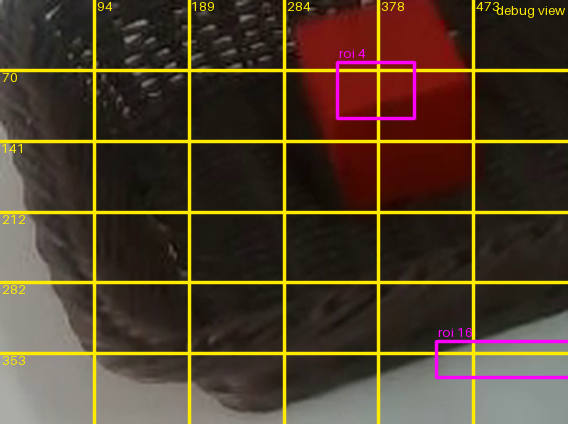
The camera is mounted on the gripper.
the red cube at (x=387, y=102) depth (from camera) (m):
0.508
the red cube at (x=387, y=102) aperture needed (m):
0.053
